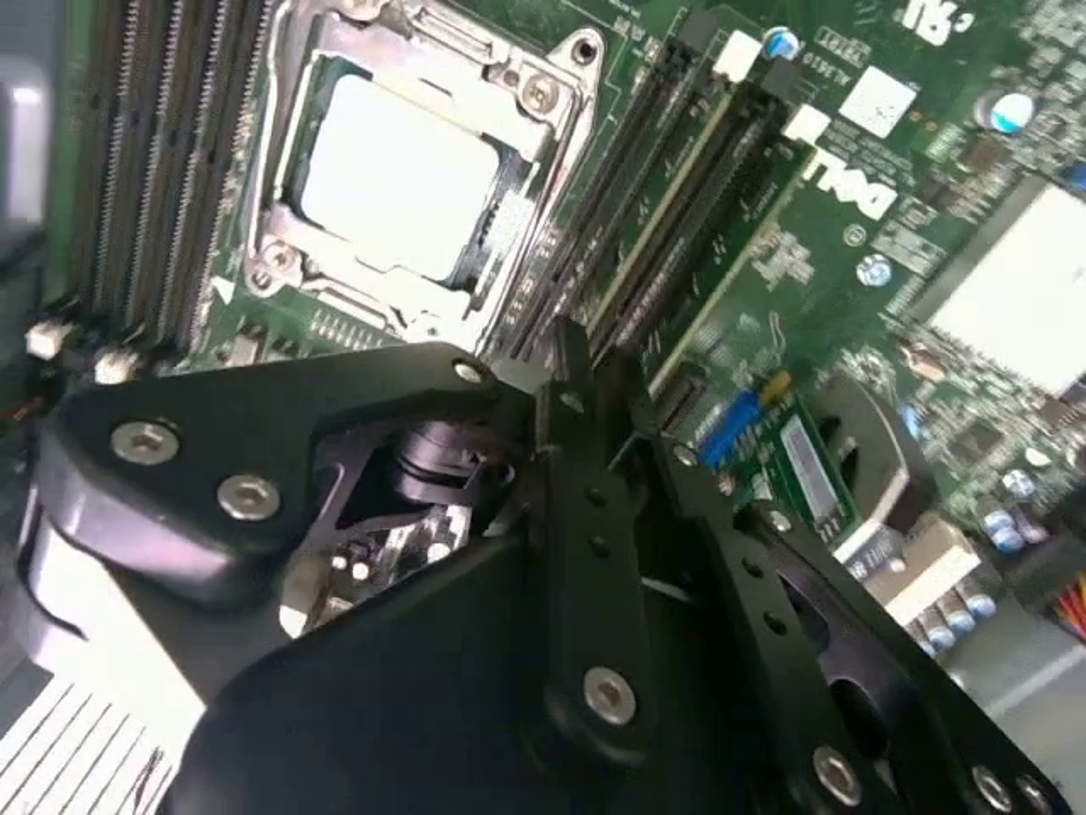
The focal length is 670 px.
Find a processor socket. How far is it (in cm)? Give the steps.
Position in the image: (428, 140)
Opposite edges: (262, 144), (558, 195)
Size in pixels = sqrt((558 - 262)**2 + (195 - 144)**2) = 300 px
Real size ~ 7.7 cm
Depth = focal length * real size / size in pixels = 670 * 7.7 / 300 = 17.2 cm
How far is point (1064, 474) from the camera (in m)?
0.203
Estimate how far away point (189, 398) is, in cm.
7.8
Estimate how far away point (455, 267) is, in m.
0.182
